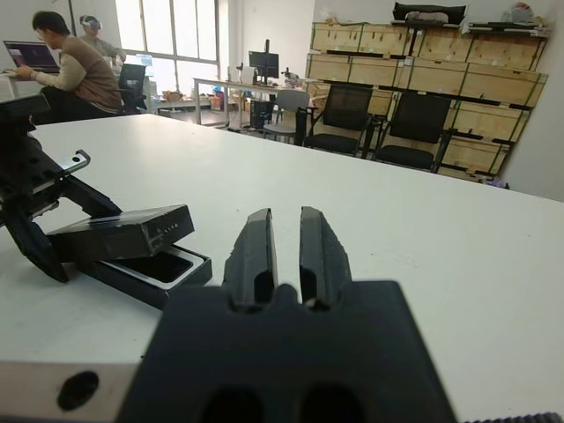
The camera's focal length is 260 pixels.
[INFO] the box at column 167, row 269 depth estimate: 0.21 m
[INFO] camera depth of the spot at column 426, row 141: 2.33 m
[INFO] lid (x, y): column 123, row 232
